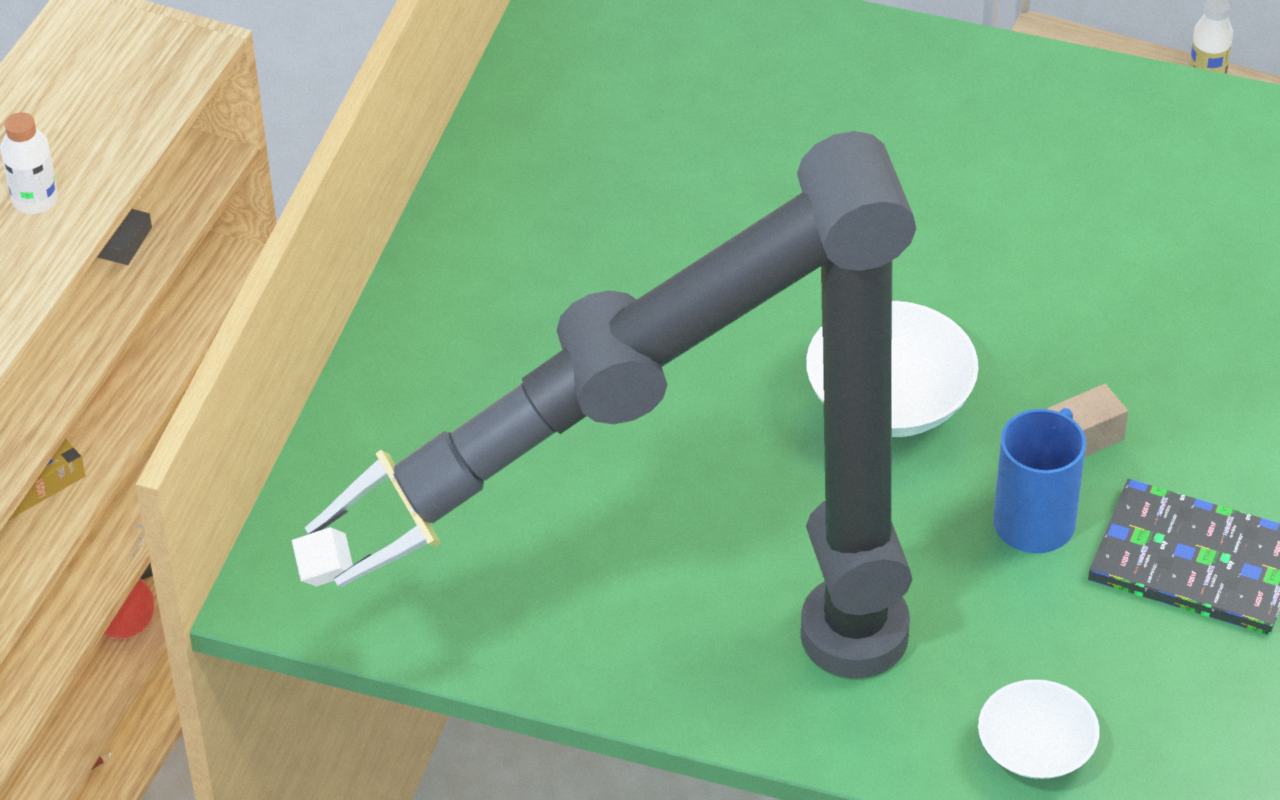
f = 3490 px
| d(the cube seen at column 322, row 556, the bowl seen at column 1038, row 729) | 0.66 meters |
| the book seen at column 1192, row 556 depth | 3.19 meters |
| depth reading for the cube seen at column 322, row 556 | 2.87 meters |
| pixel column 859, row 651 z-depth | 3.09 meters |
| the book seen at column 1192, row 556 to pixel column 408, row 25 dist | 0.91 meters |
| the mug seen at column 1039, row 480 distance from pixel column 756, row 241 | 0.51 meters |
| closer one (pixel column 72, row 35, pixel column 861, row 663) | pixel column 861, row 663 |
